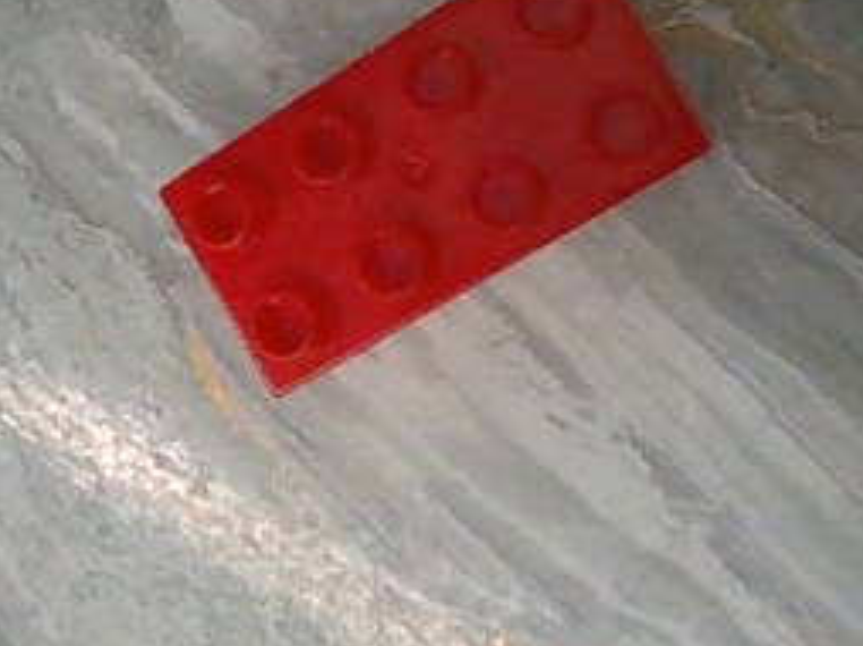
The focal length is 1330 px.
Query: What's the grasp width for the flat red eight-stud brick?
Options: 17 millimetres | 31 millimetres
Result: 31 millimetres
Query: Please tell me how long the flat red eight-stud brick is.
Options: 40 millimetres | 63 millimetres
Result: 63 millimetres
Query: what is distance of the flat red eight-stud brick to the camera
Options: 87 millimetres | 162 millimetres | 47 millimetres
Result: 162 millimetres
